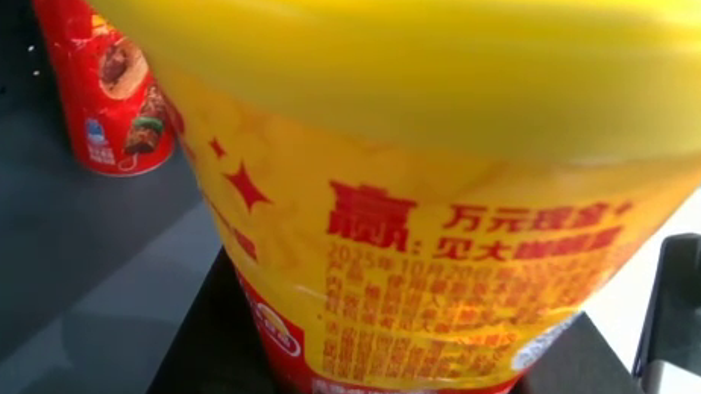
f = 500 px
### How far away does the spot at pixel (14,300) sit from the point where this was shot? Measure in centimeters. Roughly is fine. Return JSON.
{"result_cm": 25}

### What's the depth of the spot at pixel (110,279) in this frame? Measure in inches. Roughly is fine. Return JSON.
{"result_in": 11}

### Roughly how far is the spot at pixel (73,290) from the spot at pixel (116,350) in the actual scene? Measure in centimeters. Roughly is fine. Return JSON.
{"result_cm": 4}

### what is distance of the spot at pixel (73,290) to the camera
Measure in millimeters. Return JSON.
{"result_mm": 262}

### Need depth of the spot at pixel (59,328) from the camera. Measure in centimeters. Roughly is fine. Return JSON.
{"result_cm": 25}

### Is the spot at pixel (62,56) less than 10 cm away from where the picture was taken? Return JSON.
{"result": false}

